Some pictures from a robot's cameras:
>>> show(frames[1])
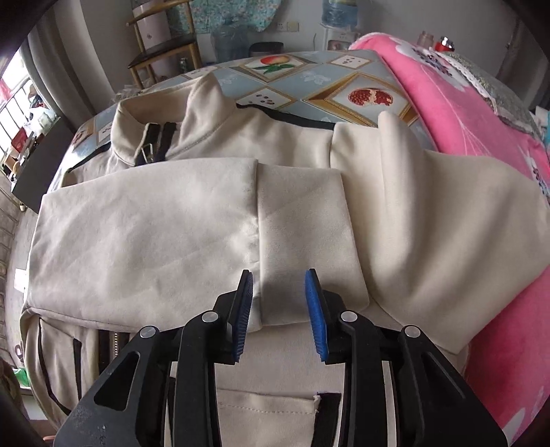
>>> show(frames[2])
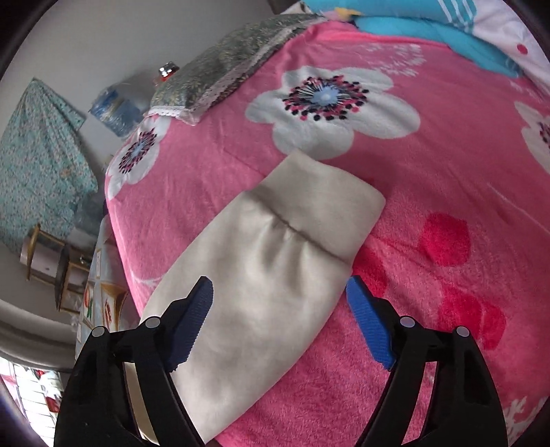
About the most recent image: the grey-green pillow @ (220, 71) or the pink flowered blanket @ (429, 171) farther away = The grey-green pillow.
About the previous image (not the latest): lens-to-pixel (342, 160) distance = 16.5 centimetres.
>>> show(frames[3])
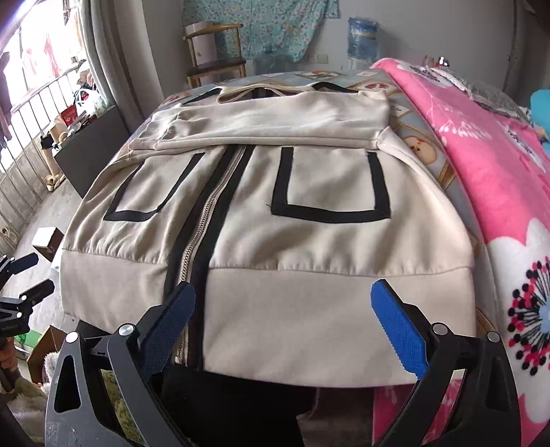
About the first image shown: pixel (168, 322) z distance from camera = 11.0 centimetres.
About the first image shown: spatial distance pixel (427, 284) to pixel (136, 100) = 35.9 centimetres.
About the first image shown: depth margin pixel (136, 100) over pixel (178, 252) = 6.2 centimetres.
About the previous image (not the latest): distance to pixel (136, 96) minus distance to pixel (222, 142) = 80.6 centimetres.
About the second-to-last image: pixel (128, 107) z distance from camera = 102.1 centimetres.
